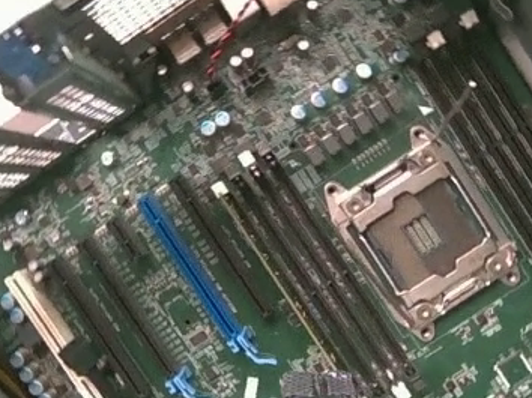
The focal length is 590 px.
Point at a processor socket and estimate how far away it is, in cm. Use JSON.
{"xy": [421, 226], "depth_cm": 32.4}
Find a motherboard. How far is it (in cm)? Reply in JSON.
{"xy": [350, 195], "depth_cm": 32.1}
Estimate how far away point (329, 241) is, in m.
0.322
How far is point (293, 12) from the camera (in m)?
0.320
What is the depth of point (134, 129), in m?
0.326
